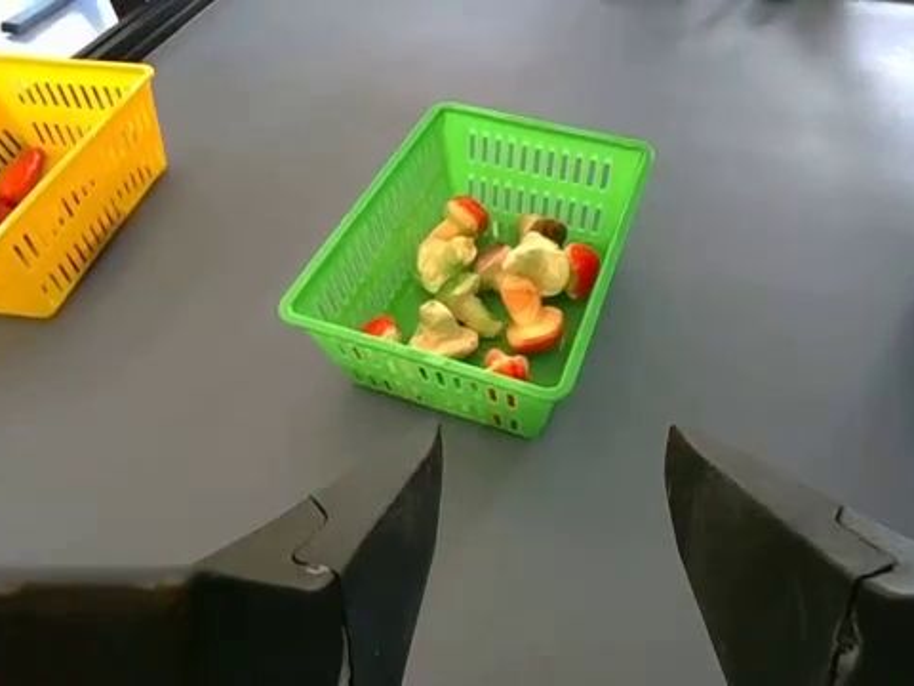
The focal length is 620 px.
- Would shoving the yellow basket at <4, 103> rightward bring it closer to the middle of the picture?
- yes
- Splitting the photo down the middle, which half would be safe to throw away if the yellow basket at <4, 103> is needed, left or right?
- right
